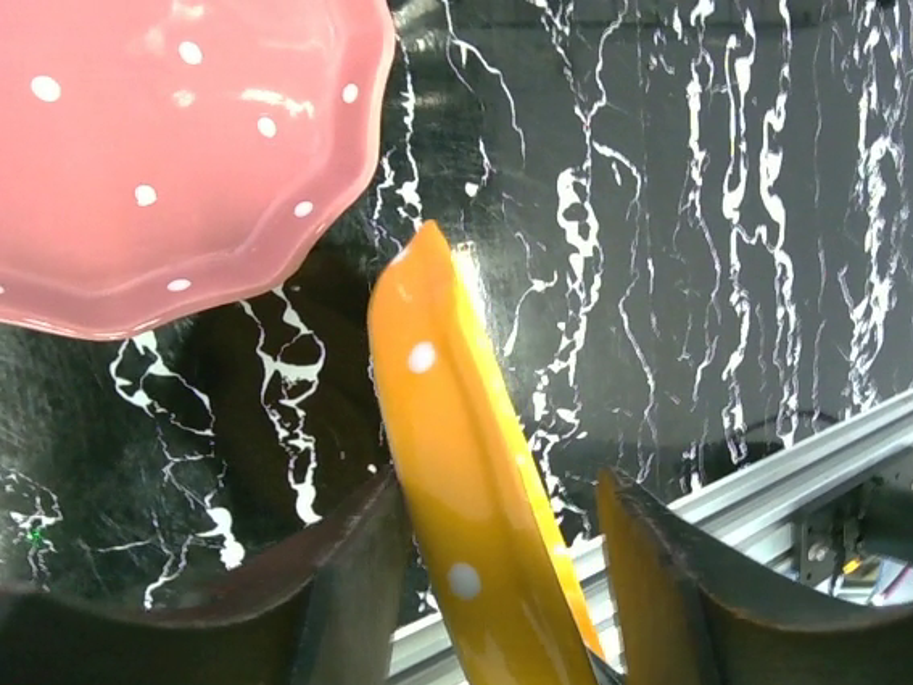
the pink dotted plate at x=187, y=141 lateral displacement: 10.3cm to the left.
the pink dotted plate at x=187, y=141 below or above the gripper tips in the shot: Above.
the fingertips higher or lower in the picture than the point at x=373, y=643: Higher.
